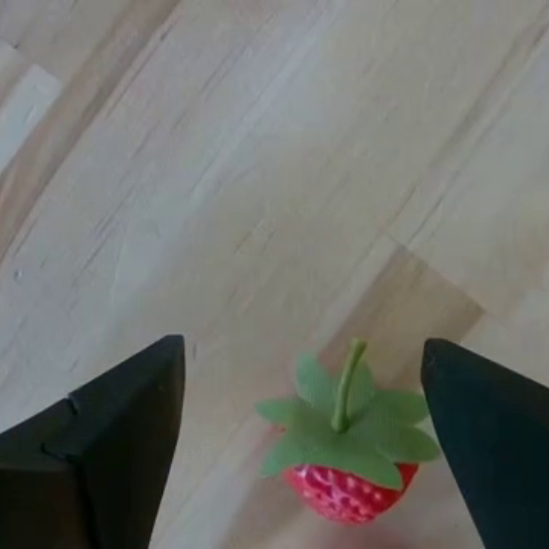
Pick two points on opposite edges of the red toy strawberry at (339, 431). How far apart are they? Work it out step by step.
Real span ≈ 3.4 cm
Opposite edges: (298, 393), (403, 490)
Apparent span = √((403 - 298)² + (490 - 393)²) = 143 px
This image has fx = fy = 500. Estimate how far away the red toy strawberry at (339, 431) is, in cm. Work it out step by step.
Distance from the camera = focal length · real span / apparent span = 500 · 3.4 / 143 = 11.9 cm
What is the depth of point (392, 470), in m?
0.118
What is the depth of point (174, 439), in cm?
9.8
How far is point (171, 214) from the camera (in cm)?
12.7
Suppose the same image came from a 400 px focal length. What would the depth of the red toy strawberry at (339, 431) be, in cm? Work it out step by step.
Distance from the camera = focal length · real span / apparent span = 400 · 3.4 / 143 = 9.5 cm
